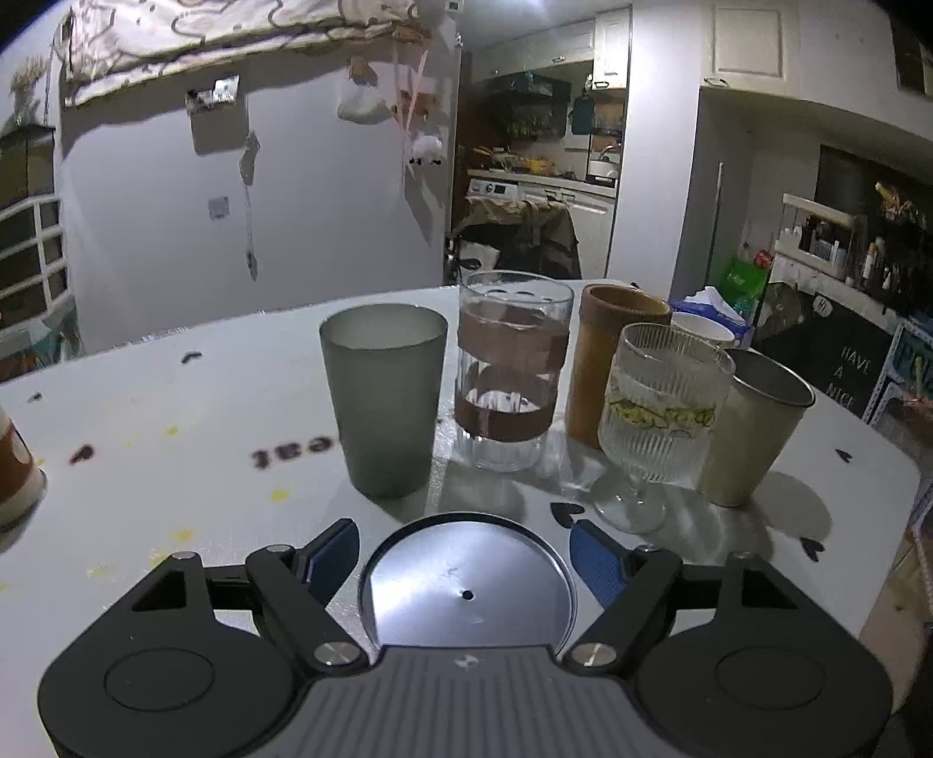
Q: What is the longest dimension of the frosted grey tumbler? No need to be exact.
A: About 0.13 m.
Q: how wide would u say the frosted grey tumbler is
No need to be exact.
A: Around 0.06 m, I'd say.
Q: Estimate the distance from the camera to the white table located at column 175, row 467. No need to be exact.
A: 0.28 m, roughly.
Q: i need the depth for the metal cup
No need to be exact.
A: Estimated at 0.24 m.
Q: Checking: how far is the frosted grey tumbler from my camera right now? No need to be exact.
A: About 0.24 m.
